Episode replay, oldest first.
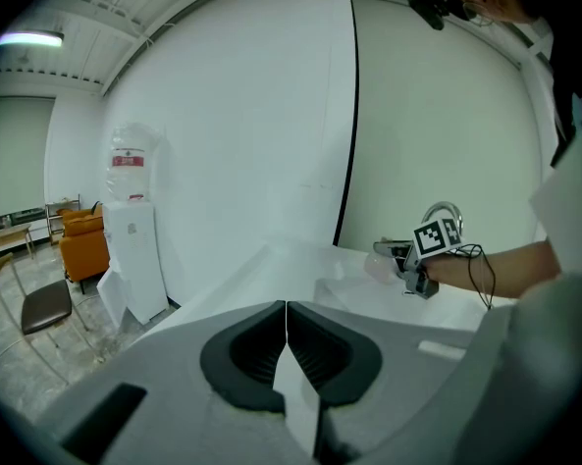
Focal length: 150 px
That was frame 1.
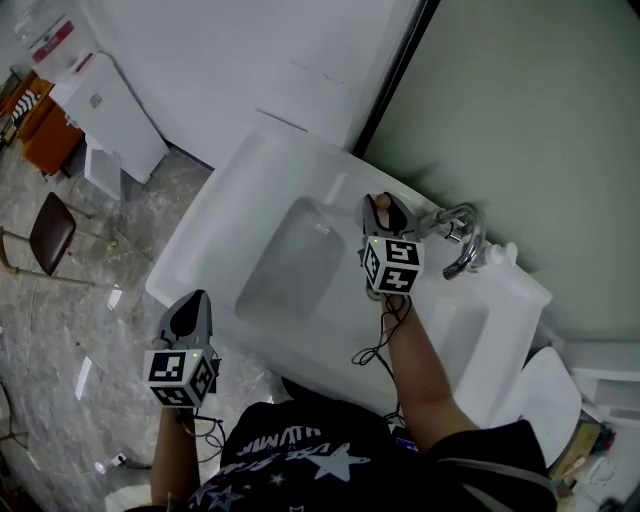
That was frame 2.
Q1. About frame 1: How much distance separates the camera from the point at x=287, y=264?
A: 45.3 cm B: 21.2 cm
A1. A

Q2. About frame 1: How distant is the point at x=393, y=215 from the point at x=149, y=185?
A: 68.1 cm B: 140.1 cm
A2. B

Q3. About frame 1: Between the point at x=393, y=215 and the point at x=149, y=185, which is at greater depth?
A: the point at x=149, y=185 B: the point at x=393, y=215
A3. A

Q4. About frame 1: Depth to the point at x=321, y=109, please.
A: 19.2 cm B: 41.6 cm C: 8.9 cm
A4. B

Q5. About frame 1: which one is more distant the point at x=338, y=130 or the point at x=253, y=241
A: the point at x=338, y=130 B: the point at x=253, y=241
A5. B

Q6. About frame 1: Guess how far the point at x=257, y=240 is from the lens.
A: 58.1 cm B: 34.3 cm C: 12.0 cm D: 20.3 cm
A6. A

